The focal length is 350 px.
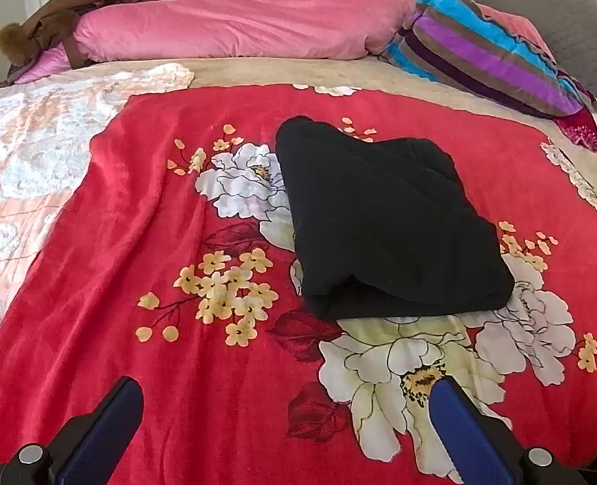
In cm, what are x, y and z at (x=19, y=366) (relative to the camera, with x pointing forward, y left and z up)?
(19.2, 21.0, -8.6)

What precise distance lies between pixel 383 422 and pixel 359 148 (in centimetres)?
25.8

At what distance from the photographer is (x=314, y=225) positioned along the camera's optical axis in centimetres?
27.2

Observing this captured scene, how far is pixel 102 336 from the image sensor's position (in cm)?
22.9

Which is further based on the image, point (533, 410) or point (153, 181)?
point (153, 181)

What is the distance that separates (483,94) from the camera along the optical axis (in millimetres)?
787

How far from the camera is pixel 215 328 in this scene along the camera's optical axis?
25.4cm

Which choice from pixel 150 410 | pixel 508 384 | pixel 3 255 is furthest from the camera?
pixel 3 255

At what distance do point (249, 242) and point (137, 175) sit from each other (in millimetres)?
171

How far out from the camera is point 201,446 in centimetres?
18.8

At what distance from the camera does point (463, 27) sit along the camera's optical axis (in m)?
0.65

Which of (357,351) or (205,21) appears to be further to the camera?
(205,21)

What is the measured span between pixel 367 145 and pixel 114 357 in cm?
30.6

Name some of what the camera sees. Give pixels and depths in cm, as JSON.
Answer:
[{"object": "pink duvet", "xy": [239, 29], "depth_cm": 75.1}, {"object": "striped pillow", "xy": [480, 52], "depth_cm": 68.6}, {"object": "black garment", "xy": [391, 224], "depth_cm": 27.4}, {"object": "red floral blanket", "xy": [199, 465], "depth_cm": 17.9}]

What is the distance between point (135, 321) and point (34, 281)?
11.6 centimetres

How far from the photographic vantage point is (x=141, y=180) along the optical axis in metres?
0.38

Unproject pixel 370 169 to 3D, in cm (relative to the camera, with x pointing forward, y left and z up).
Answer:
(31.6, -6.6, 6.8)

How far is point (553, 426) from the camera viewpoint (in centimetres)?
19.7
